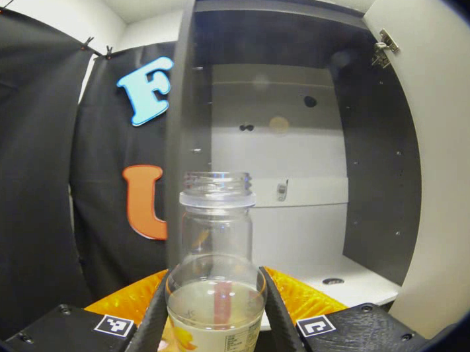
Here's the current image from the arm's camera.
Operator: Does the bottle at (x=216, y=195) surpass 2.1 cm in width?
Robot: Yes.
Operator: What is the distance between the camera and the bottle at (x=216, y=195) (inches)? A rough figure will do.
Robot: Approximately 4 in.
